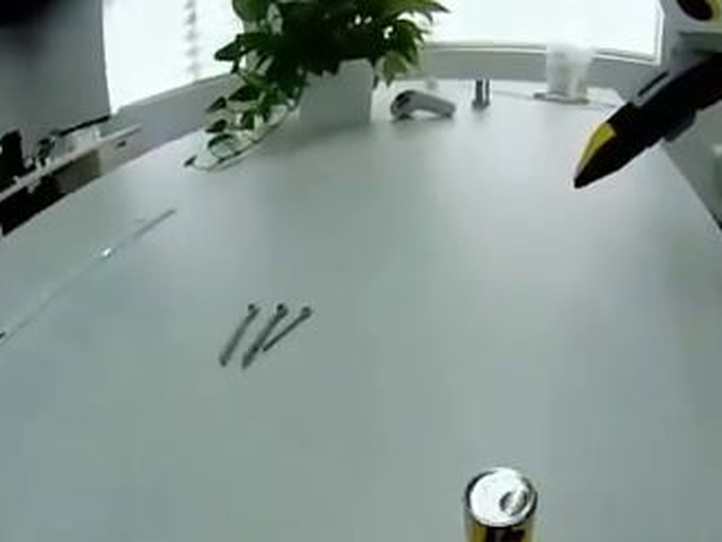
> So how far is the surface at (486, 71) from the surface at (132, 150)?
about 228.3 cm
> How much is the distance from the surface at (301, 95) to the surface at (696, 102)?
about 65.8 cm
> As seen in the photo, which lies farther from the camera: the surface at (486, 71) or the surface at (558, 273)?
the surface at (486, 71)
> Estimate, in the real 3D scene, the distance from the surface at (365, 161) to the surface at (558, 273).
about 35.3 cm
